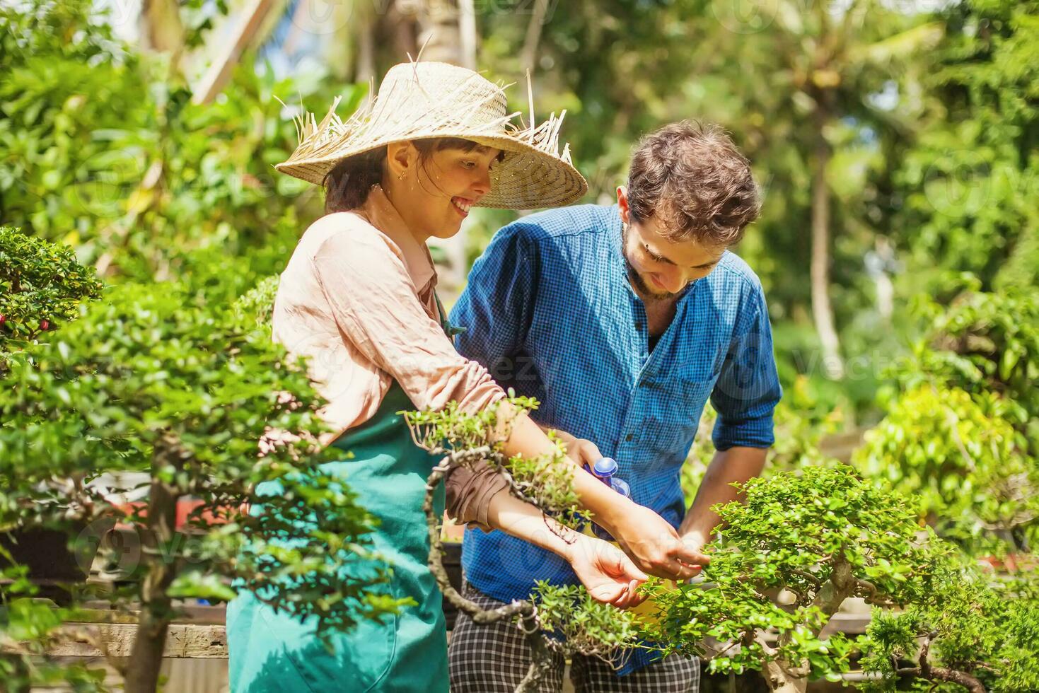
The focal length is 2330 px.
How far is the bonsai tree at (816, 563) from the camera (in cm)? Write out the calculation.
Opposite edges: (655, 597), (928, 597)
Real span ≈ 32.7 cm
Span in the image = 928 − 655 = 273 px
Depth = focal length × real span ÷ span in the image = 2330 × 32.7 ÷ 273 = 279.1 cm
